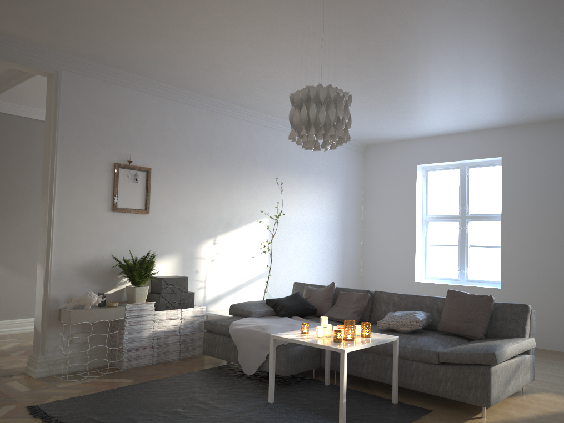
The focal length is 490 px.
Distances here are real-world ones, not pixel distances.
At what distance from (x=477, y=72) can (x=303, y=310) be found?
278 centimetres

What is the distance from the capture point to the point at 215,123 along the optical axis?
5.65 metres

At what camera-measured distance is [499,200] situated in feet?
21.9

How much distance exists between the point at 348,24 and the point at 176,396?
3048 millimetres

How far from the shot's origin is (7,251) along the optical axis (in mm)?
5963

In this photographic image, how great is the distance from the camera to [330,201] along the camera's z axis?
7226 millimetres

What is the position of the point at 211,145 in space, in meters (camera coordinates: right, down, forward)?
(-0.80, -0.75, 5.60)

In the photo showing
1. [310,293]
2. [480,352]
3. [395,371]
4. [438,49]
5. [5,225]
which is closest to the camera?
[480,352]

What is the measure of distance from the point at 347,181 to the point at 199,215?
2876 millimetres

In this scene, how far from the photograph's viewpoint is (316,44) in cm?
397

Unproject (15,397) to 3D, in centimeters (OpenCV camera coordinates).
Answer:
(-196, 137, 360)

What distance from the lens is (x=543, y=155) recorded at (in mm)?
6101

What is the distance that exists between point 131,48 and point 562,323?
5.58 meters

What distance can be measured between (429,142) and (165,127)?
3901 mm

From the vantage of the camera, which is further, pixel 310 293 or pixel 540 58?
pixel 310 293

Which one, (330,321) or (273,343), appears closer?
(273,343)

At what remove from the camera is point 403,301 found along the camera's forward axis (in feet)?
15.6

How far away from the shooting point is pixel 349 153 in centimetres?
761

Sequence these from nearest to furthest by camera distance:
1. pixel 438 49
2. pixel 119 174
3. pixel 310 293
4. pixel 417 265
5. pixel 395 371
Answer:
pixel 395 371, pixel 438 49, pixel 119 174, pixel 310 293, pixel 417 265

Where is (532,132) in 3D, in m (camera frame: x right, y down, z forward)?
(3.15, -0.99, 6.21)

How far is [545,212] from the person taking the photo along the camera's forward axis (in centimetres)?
604

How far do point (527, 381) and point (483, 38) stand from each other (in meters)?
2.74

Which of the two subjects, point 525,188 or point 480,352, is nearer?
point 480,352
